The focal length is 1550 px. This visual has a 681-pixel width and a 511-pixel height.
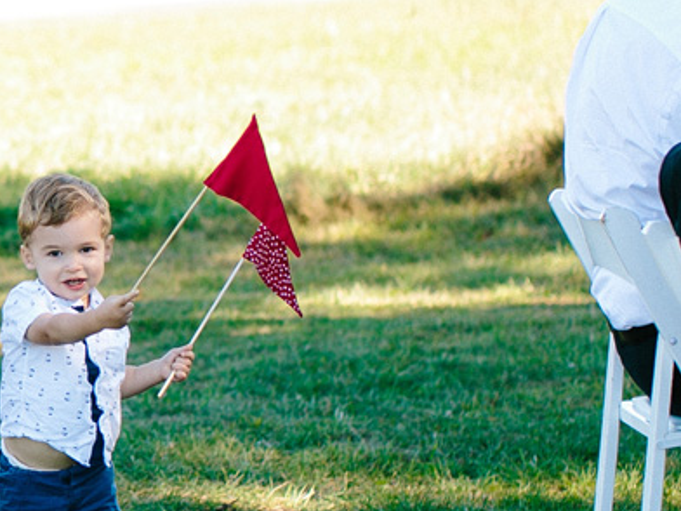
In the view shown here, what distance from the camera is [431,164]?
38.0 ft

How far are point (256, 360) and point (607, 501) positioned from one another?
3290mm

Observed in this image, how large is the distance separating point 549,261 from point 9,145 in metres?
6.27

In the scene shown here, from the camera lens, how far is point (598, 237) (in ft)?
12.4

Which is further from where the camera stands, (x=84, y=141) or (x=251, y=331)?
(x=84, y=141)

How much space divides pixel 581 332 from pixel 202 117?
335 inches

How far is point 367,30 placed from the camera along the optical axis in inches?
978

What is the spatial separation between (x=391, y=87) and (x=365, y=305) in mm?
9003

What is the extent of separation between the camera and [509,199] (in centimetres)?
1103

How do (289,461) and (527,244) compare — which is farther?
(527,244)

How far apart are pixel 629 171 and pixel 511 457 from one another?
5.69 feet

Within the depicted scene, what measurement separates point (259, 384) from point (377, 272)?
2.57 metres

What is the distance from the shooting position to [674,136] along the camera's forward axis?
13.1 feet

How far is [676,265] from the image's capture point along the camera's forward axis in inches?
130

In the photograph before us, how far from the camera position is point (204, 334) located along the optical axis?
7621 mm

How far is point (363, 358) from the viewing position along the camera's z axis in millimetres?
7024

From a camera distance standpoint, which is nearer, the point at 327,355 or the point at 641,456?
the point at 641,456

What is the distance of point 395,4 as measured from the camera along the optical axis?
30.5 meters

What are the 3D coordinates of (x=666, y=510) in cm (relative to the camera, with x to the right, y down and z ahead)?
(101, 79, 499)

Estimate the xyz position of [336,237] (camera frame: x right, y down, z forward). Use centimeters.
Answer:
(-3, -12, 1017)

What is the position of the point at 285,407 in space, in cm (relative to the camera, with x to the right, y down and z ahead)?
(-22, 62, 633)

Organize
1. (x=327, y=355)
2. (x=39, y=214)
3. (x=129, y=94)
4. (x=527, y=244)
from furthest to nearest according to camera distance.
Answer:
(x=129, y=94) > (x=527, y=244) > (x=327, y=355) > (x=39, y=214)

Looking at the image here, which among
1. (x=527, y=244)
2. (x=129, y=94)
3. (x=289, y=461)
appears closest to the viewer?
(x=289, y=461)
